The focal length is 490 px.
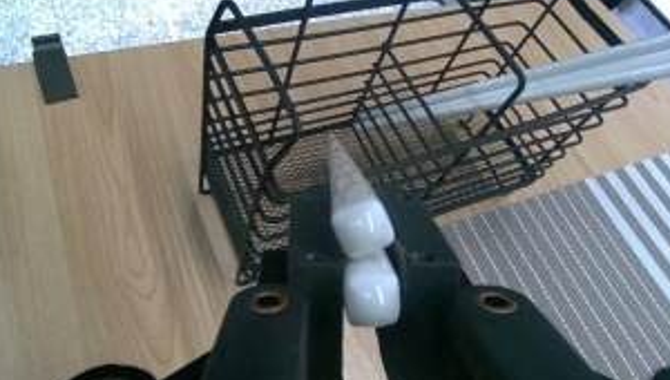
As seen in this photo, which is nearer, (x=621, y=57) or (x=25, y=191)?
(x=621, y=57)

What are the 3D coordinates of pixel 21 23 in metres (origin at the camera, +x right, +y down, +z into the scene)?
(-0.735, -0.390, 1.092)

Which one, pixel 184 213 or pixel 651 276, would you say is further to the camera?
pixel 651 276

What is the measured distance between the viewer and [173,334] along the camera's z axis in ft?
0.828

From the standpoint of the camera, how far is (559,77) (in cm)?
25.2

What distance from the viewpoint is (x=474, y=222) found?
336 millimetres

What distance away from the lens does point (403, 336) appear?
0.259 feet

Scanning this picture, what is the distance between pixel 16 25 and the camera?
1.084 metres

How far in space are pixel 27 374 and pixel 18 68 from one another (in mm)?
201

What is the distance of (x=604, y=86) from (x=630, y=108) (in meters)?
0.237

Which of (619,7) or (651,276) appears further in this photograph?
(619,7)

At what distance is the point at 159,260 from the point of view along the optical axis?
27.0 centimetres

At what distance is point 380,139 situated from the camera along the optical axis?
0.345 meters

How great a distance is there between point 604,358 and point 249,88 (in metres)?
0.291

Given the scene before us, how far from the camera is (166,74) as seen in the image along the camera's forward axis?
1.108ft

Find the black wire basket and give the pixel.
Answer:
(394, 97)

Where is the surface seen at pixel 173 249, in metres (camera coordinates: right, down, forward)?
(-0.094, 0.034, 0.276)

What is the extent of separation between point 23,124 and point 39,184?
0.046 metres
